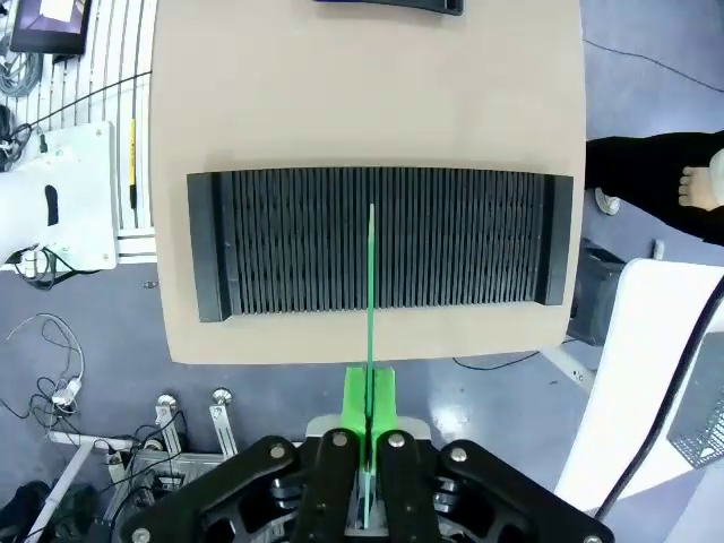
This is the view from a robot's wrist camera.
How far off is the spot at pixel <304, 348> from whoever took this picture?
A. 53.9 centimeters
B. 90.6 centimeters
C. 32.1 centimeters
A
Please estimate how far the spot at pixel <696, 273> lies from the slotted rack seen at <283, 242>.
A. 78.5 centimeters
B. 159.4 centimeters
A
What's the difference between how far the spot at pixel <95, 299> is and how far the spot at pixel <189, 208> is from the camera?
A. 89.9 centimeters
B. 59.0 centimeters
A
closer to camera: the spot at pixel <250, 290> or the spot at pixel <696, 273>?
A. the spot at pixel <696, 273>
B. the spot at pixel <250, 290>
B
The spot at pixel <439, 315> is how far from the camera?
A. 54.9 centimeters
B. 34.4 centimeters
A
